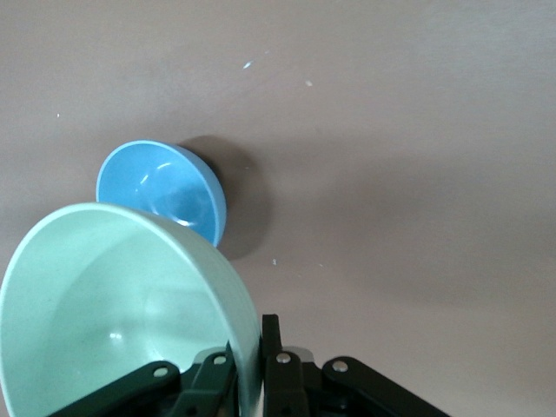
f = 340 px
Straight-line distance, the surface at (x=221, y=224) to the surface at (x=150, y=392): 22 cm.
The real-world distance between the surface at (x=132, y=184) and the surface at (x=437, y=188) is approximately 29 cm.
Between the surface at (x=221, y=224) and the surface at (x=129, y=313), the nearer to the camera turns out to be the surface at (x=129, y=313).
